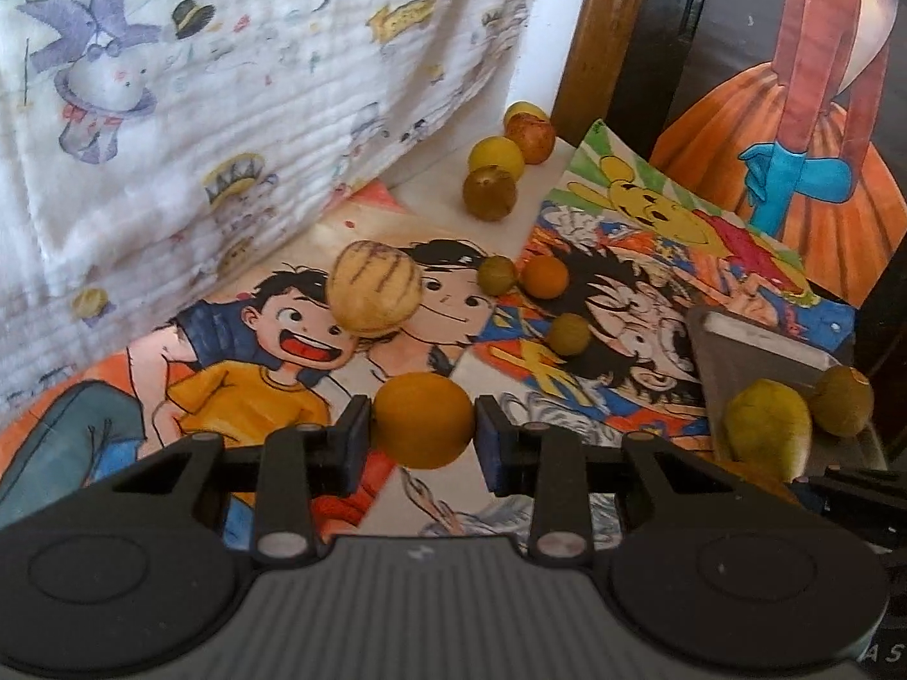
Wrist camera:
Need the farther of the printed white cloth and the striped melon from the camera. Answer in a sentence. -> It's the striped melon.
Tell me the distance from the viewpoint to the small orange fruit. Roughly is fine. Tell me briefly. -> 13 centimetres from the camera.
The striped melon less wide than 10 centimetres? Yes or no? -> yes
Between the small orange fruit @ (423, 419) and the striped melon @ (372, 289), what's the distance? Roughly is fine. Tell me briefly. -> ~12 centimetres
